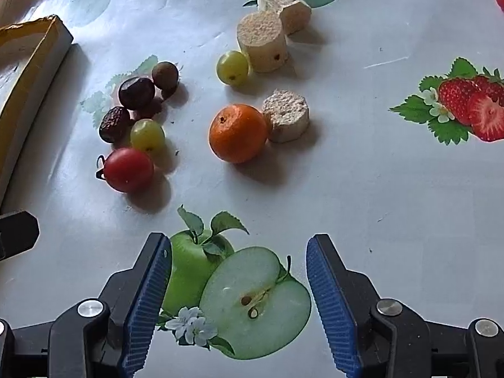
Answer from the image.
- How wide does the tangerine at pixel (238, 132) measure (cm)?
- 3 centimetres
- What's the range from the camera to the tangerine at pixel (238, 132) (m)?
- 0.20 metres
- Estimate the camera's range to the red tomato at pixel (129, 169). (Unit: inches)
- 8 inches
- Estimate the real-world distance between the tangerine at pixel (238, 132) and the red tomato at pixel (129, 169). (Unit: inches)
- 3 inches
